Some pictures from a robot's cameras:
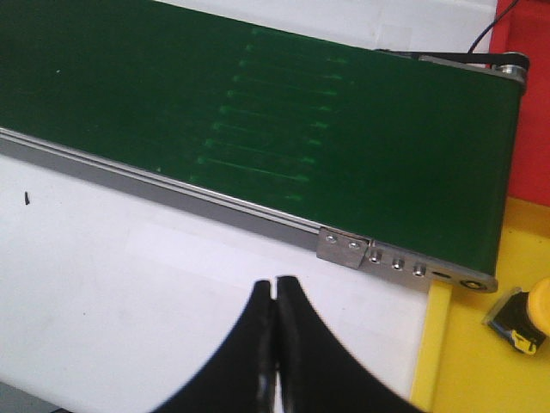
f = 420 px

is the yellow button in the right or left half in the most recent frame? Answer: right
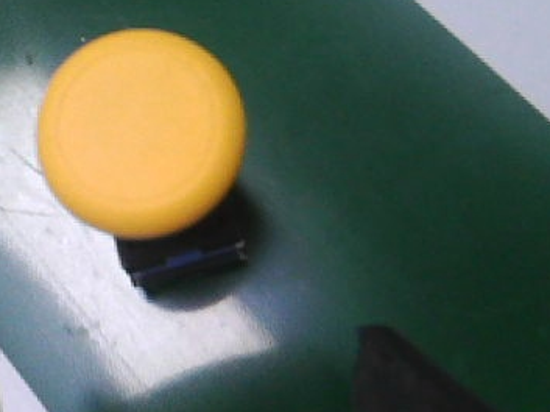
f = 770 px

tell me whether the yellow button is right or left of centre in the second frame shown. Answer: left
